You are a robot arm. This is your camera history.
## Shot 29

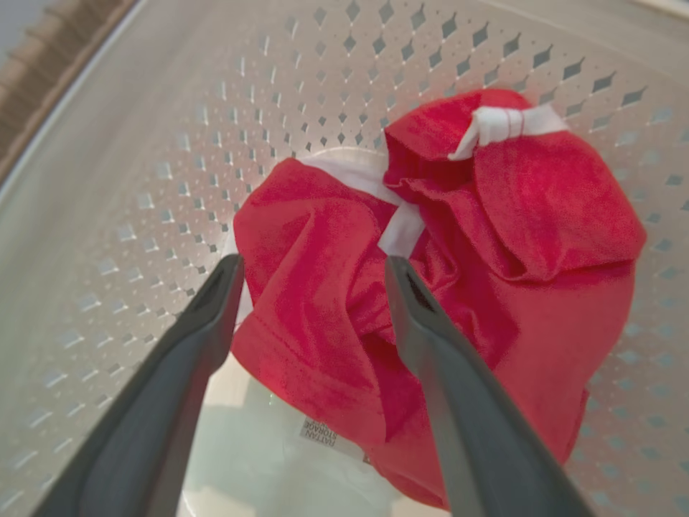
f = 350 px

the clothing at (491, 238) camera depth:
0.158 m
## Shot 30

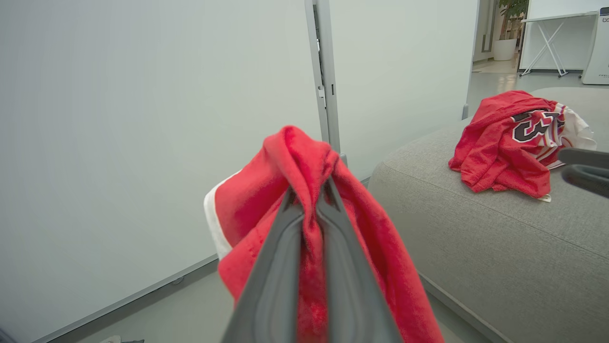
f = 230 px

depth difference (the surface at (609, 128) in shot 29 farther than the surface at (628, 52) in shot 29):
0.028 m
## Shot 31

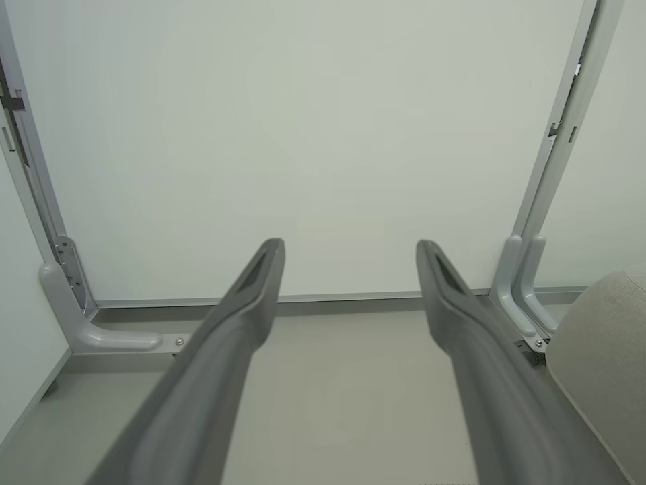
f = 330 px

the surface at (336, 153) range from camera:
0.615 m
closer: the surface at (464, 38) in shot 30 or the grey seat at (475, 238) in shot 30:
The grey seat at (475, 238) in shot 30
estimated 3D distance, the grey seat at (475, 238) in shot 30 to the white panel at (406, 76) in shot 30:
0.766 m
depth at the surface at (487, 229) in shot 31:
0.734 m
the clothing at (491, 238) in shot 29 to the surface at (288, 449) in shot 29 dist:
0.151 m
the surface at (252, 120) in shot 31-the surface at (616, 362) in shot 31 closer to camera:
The surface at (616, 362) in shot 31
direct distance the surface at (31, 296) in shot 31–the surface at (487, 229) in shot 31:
0.860 m
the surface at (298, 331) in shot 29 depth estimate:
0.154 m
